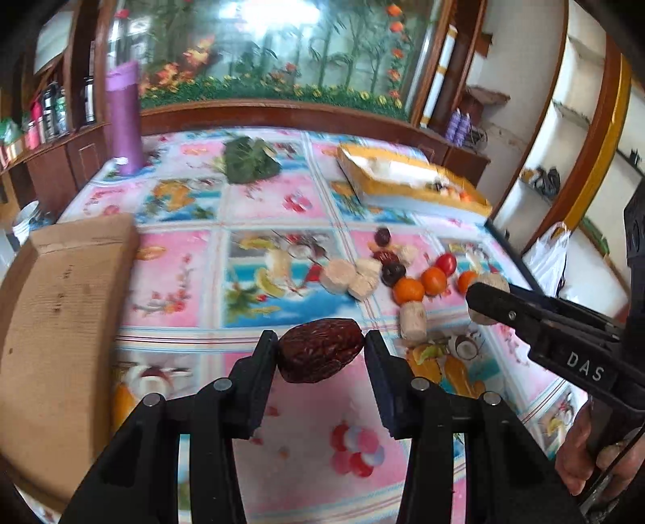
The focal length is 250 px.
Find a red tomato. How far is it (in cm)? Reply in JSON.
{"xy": [446, 263], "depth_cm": 27.1}
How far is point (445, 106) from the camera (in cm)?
119.1
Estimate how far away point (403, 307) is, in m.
0.220
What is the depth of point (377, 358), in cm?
9.1
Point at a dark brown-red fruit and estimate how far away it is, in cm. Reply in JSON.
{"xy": [314, 350], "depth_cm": 10.2}
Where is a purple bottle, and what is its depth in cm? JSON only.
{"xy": [455, 117], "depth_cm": 112.6}
